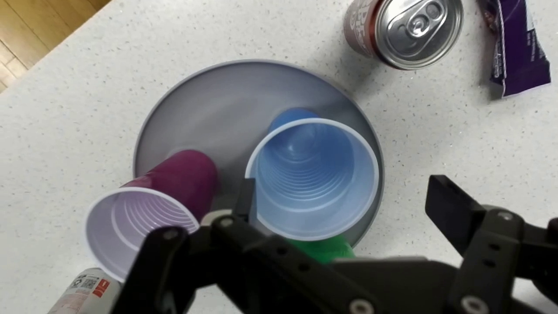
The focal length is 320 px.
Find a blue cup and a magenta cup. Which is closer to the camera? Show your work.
Blue cup: pixel (312, 164), depth ≈ 32.0 cm
Magenta cup: pixel (155, 192), depth ≈ 22.3 cm
Comparison: 22.3 < 32.0
Closer: magenta cup
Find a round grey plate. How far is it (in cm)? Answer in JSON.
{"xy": [214, 114], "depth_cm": 32.2}
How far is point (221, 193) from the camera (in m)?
0.36
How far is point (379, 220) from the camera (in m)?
0.38
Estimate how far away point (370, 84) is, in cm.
31.4
